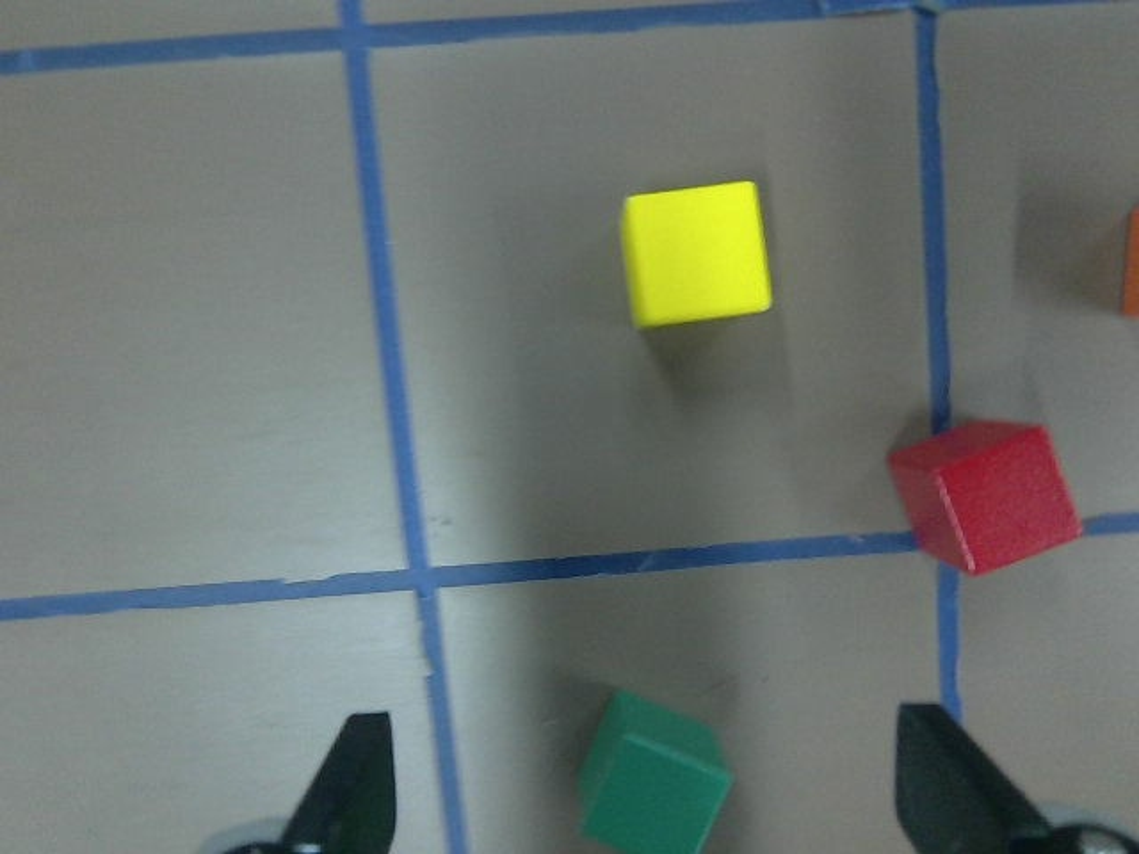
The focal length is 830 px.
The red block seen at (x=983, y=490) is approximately 6.9 centimeters in width.
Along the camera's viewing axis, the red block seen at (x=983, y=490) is 36.5 centimeters out.
